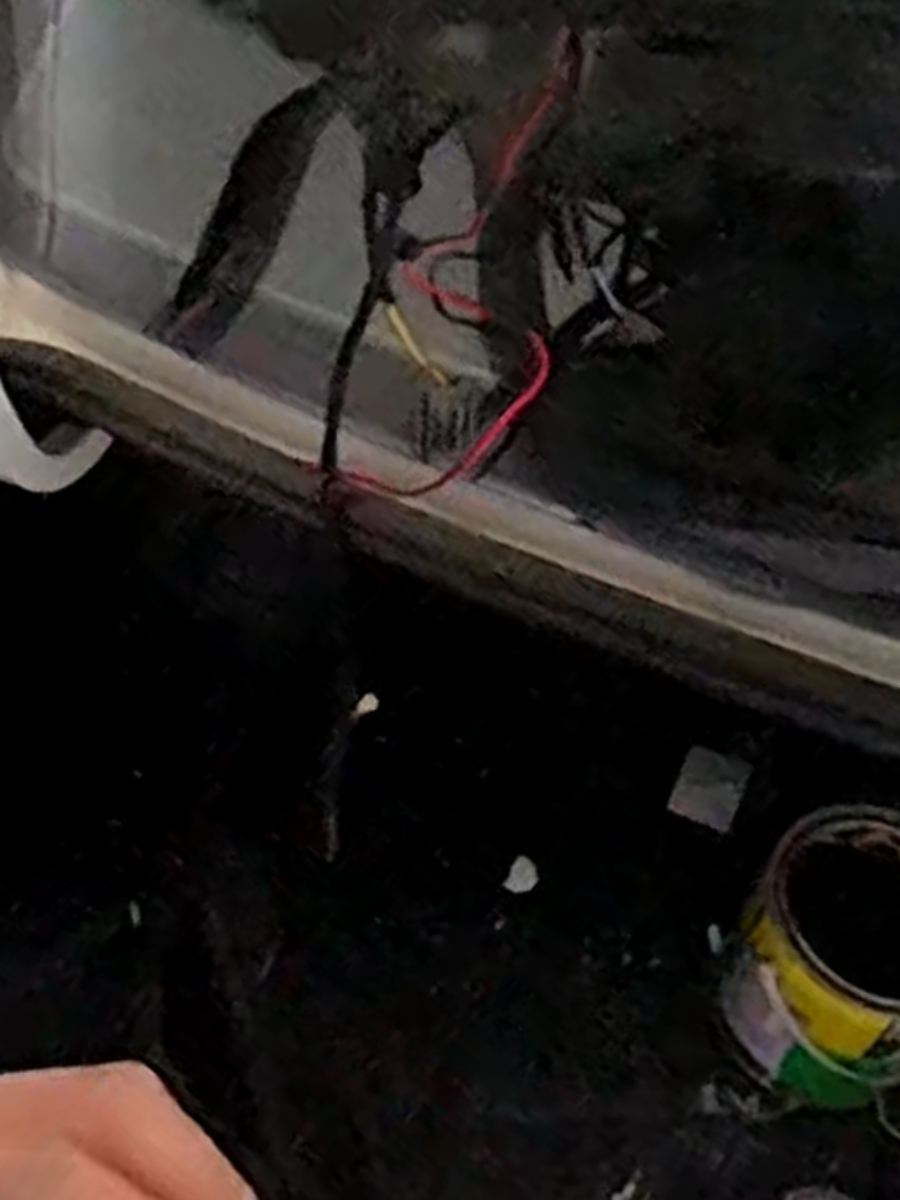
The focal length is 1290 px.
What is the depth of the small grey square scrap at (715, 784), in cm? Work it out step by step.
Endpoints: (724, 753), (695, 824)
True size ≈ 6.3 cm
Apparent size = √((724 - 695)² + (824 - 753)²) = 77 px
Distance = focal length · true size / apparent size = 1290 · 6.3 / 77 = 105.5 cm
